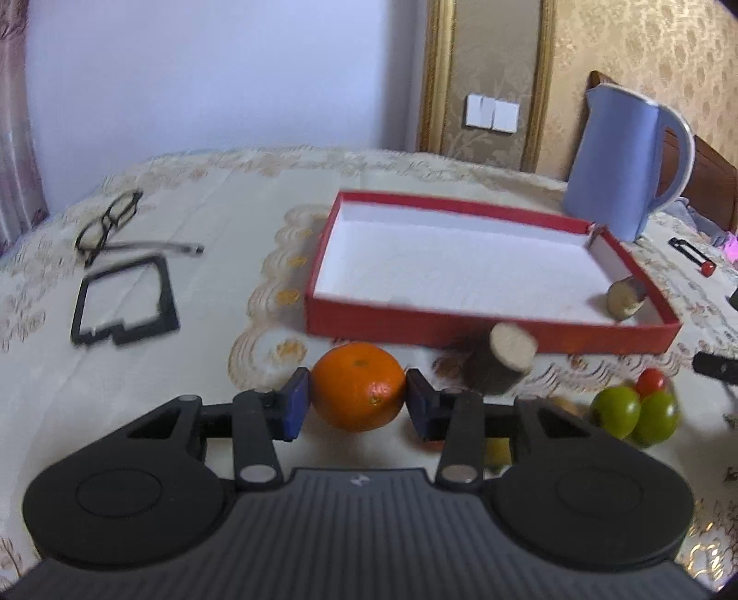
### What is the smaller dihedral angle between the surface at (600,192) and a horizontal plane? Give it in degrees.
Around 86 deg

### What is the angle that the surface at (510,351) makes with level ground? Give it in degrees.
Around 12 deg

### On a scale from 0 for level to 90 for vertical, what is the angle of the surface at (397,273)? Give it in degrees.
Around 1 deg

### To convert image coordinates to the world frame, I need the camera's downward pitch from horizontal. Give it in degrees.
Around 38 deg

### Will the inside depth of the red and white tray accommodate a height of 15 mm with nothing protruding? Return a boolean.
True

